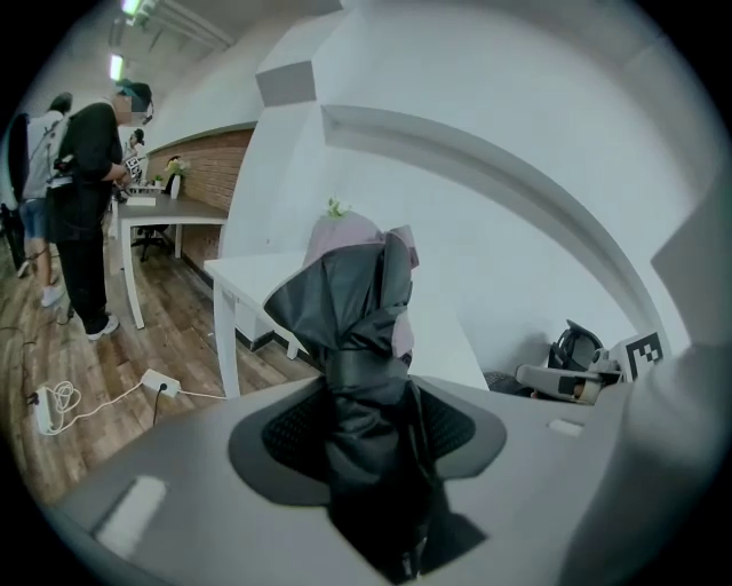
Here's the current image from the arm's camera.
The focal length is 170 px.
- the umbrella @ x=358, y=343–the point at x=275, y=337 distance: 130.7 centimeters
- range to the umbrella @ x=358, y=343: 9.5 centimeters
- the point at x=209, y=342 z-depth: 88.8 centimeters
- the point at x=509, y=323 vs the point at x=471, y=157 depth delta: 11.0 centimeters
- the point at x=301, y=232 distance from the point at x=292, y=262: 38.3 centimeters
